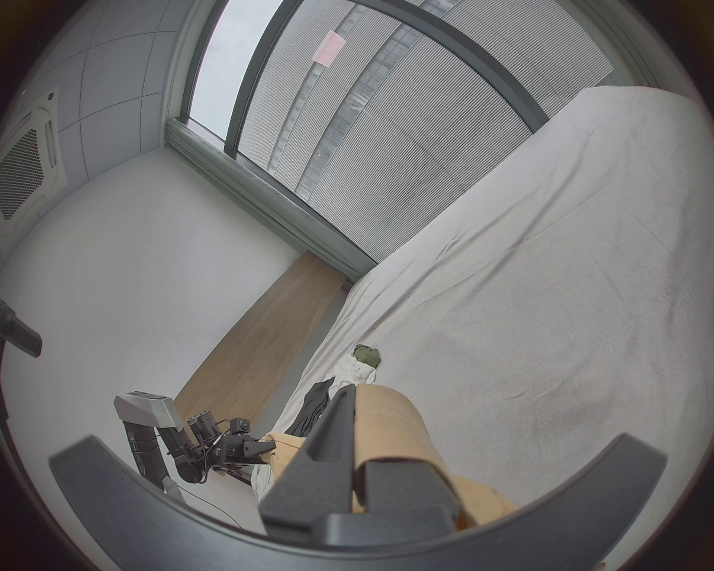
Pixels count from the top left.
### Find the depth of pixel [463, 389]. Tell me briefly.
Estimated at 0.264 m.

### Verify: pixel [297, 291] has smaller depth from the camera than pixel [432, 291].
no

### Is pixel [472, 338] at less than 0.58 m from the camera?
yes

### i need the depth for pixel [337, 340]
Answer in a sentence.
Its depth is about 0.929 m.

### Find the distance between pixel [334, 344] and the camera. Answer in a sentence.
The camera is 0.917 m from pixel [334, 344].

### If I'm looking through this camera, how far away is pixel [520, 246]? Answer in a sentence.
That's 0.334 m.

